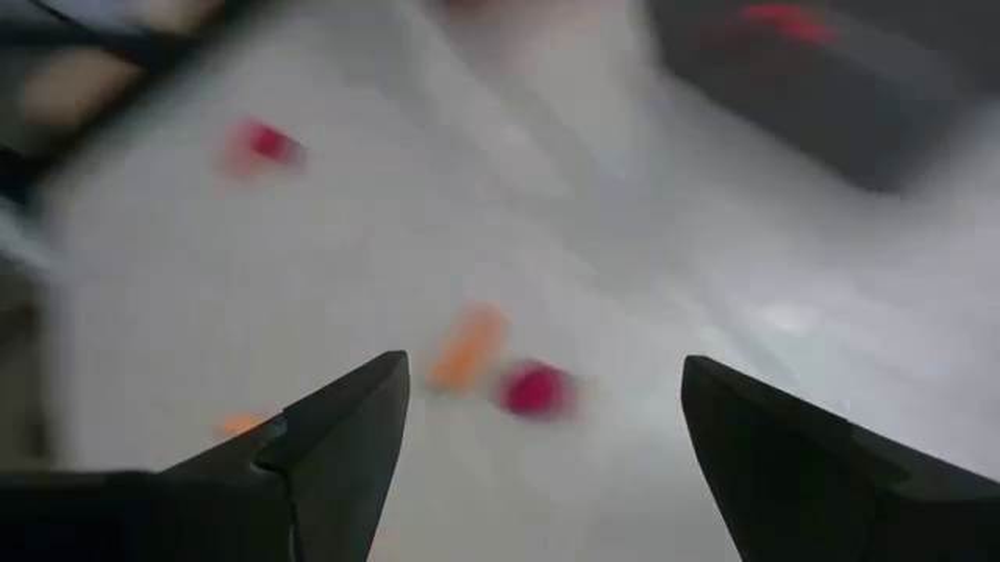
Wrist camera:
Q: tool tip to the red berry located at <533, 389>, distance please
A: approx 0.151 m
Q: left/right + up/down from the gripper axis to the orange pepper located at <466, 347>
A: left: 0.031 m, then down: 0.086 m
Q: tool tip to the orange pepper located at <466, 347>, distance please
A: approx 0.196 m
